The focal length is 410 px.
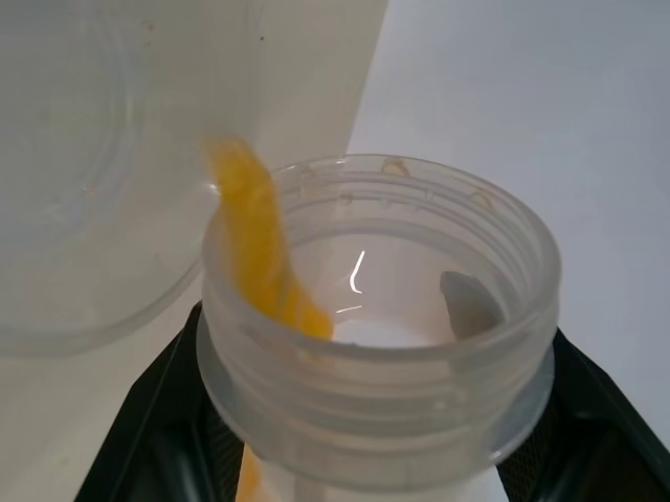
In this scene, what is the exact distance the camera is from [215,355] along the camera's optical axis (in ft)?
0.226

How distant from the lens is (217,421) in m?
0.066

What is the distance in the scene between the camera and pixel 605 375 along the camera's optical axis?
6.9 cm

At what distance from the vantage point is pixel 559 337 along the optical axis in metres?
0.074

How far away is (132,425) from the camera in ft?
0.199

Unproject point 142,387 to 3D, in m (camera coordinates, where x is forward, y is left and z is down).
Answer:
(0.064, 0.029, 0.022)

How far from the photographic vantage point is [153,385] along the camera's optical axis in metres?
0.065

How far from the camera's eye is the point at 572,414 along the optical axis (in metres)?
0.063

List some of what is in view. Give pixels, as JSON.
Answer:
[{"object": "orange liquid", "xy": [261, 261]}]

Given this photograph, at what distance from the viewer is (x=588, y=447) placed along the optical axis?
6.3 cm
